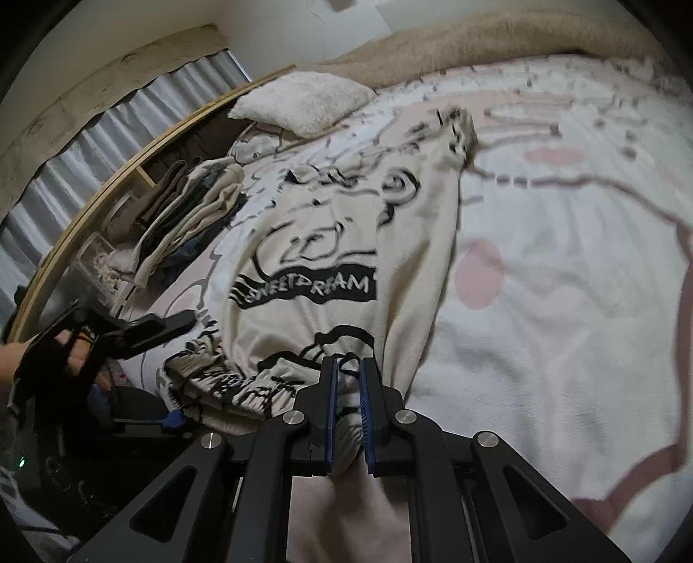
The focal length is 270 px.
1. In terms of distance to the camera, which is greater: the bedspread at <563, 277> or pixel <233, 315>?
Pixel <233, 315>
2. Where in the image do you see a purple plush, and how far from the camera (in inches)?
No purple plush visible
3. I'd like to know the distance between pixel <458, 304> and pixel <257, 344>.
~4.4 in
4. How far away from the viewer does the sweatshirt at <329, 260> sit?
~6.5 in
